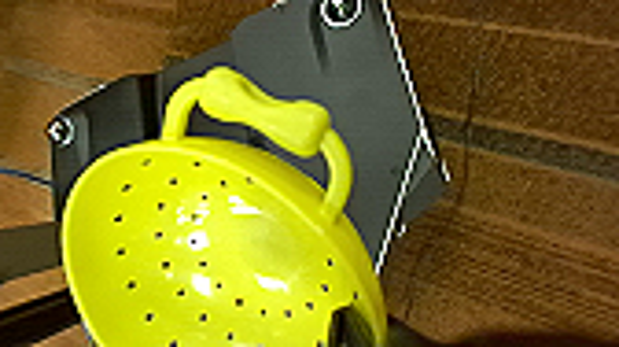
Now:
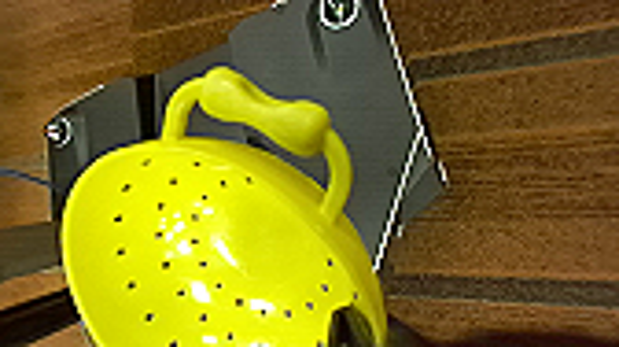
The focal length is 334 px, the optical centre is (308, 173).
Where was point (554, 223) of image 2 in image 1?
[516, 320]
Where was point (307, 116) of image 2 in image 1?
moved
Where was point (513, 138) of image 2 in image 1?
[512, 230]
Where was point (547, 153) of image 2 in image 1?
[537, 256]
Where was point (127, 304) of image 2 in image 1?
moved
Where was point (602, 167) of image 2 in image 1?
[581, 288]
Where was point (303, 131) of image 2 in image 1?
moved
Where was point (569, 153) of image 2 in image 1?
[557, 263]
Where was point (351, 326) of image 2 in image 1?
on the gripper
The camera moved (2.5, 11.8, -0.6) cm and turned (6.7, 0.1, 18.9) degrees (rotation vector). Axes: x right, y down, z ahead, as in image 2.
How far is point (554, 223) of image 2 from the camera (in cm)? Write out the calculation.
Match in image 1: (516, 320)
Lens distortion: small
Without the rotation = (516, 320) rotated by (-6.7, -0.1, -18.9) degrees = (570, 287)
Parallax in y = 287 - 223 = 64 px
Pixels from centre = 287 - 173 = 114 px
Depth = (focal length · move down - pixels from centre · move ahead) / parallax = (334 · 11.8 - 114 · (-0.6)) / 64 = (3941.2 - (-68.4)) / 64 = 4009.6 / 64 = 62.6 cm
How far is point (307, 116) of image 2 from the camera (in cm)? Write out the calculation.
Match in image 1: it moved, so can't triangulate
Estimated depth ≈ 11.9 cm
